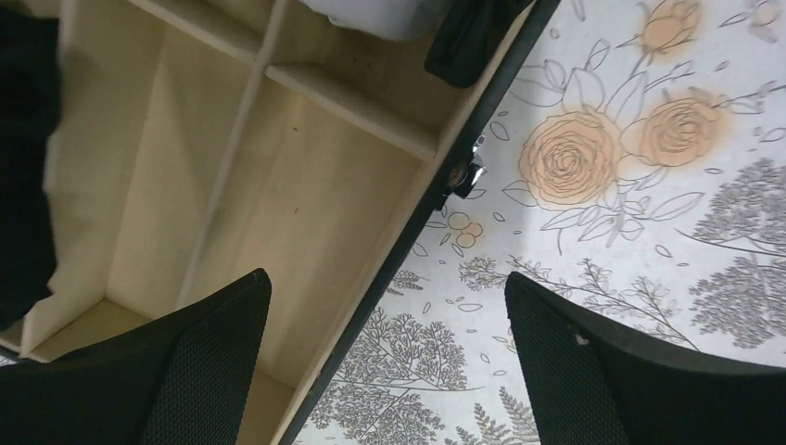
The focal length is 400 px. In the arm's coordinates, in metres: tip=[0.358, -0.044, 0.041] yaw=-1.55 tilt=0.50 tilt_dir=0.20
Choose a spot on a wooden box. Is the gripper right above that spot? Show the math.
Wooden box: at (307, 185)
Spot straight below the gripper: (389, 277)
Error right in the picture ≈ -0.041 m
Error up in the picture ≈ 0.023 m
Picture right, in the arm's axes = (cos(yaw), sin(yaw)) = (cos(-1.55), sin(-1.55)) = (0.021, -1.000)
Picture up, in the arm's axes = (-sin(yaw), cos(yaw)) = (1.000, 0.021)
Move = error right * picture right + error up * picture up = -0.041 * (0.021, -1.000) + 0.023 * (1.000, 0.021) = (0.022, 0.041) m
Goal = tip + move = (0.358, -0.044) + (0.022, 0.041) = (0.380, -0.003) m
Length of the move = sqrt(0.022^2 + 0.041^2) = 0.047 m
Lined up (within 0.02 m)? 0.047 >= 0.02, so no
